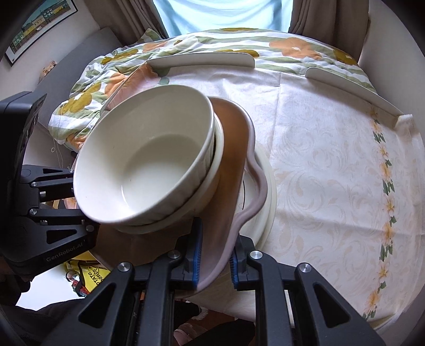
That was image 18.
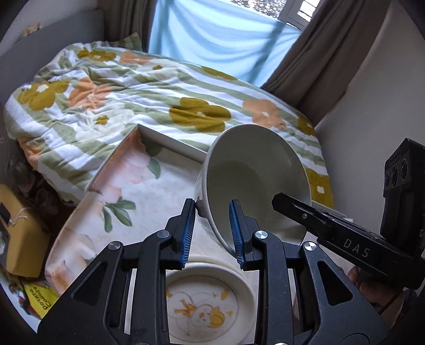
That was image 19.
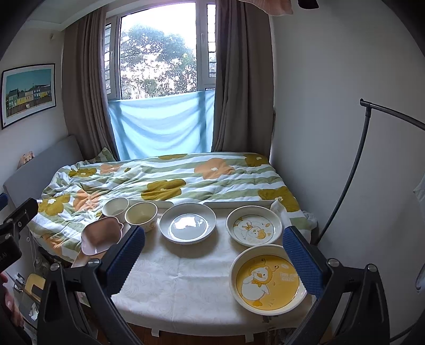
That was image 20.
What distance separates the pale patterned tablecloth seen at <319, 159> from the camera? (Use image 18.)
The camera is 182 mm from the pale patterned tablecloth seen at <319, 159>.
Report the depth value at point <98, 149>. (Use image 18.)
That's 101 mm.
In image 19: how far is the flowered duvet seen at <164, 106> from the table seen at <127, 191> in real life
About 533 mm.
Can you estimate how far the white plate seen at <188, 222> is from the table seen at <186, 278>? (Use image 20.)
About 207 mm, straight-line.
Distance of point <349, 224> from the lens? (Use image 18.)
Estimated at 144 mm.
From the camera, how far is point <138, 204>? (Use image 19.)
Its depth is about 263 mm.
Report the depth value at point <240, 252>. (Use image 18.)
That's 76 mm.
